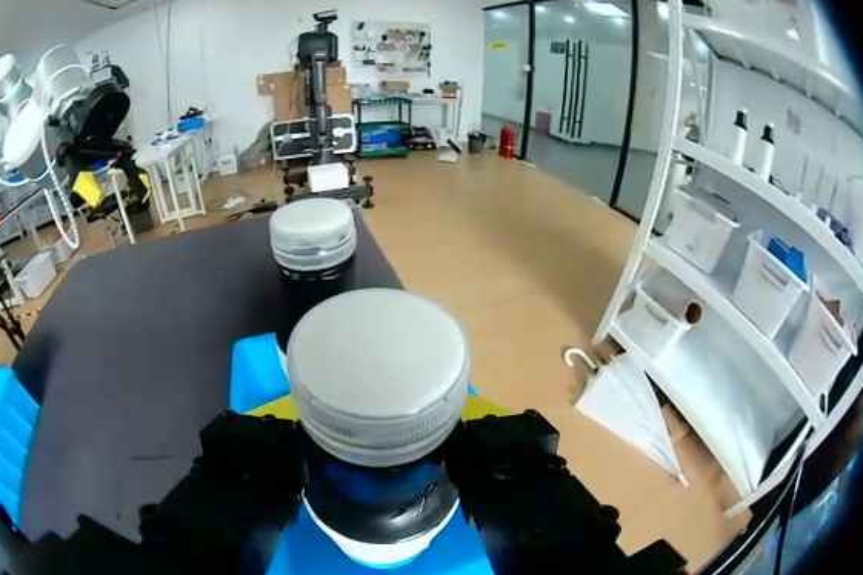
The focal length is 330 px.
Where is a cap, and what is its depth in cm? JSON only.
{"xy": [311, 232], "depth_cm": 13.6}
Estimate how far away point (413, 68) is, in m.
3.808
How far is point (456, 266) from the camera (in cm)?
189.3
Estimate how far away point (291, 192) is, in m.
2.649
